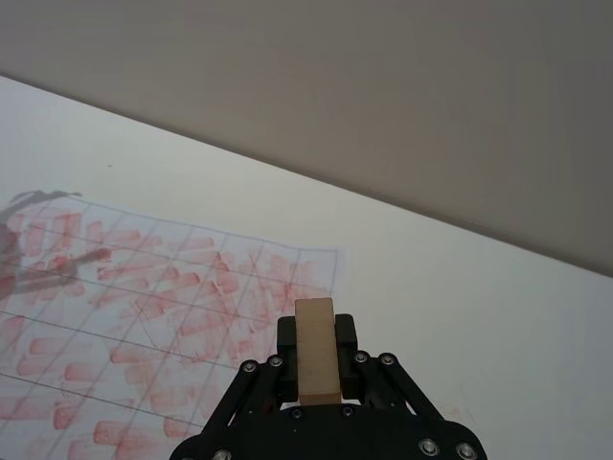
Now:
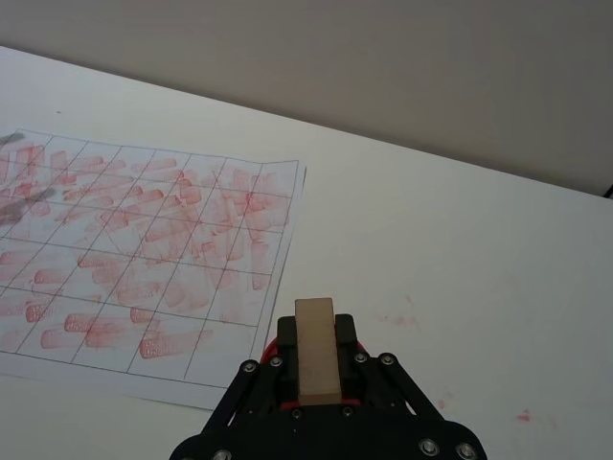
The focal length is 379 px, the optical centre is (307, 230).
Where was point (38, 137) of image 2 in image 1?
[76, 204]
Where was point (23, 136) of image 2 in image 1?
[61, 202]
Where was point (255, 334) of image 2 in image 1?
hidden
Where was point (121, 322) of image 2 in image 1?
[153, 434]
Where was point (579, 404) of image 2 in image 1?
out of view
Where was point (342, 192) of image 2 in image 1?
[384, 289]
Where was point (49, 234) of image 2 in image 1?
[81, 319]
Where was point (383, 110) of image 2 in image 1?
[427, 201]
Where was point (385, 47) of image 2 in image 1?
[437, 146]
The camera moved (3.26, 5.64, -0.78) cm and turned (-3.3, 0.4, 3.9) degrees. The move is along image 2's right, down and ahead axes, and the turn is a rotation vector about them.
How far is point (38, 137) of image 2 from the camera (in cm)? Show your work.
Match in image 1: (76, 204)
Lens distortion: small
Corrected for the turn = (76, 204) rotated by (3.3, -0.4, -3.9) degrees = (69, 198)
Parallax in y = 198 − 137 = 61 px
Pixels from centre = 198 − 230 = -32 px
Depth = (focal length × move down − pixels from centre × move ahead) / parallax = (379 × 5.64 − (-32) × (-0.78)) / 61 = (2137.56 − 24.96) / 61 = 2112.6 / 61 = 34.6 cm
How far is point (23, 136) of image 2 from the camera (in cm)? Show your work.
Match in image 1: (61, 202)
Lens distortion: small
Corrected for the turn = (61, 202) rotated by (3.3, -0.4, -3.9) degrees = (54, 197)
Parallax in y = 197 − 136 = 61 px
Pixels from centre = 197 − 230 = -33 px
Depth = (focal length × move down − pixels from centre × move ahead) / parallax = (379 × 5.64 − (-33) × (-0.78)) / 61 = (2137.56 − 25.74) / 61 = 2111.82 / 61 = 34.6 cm
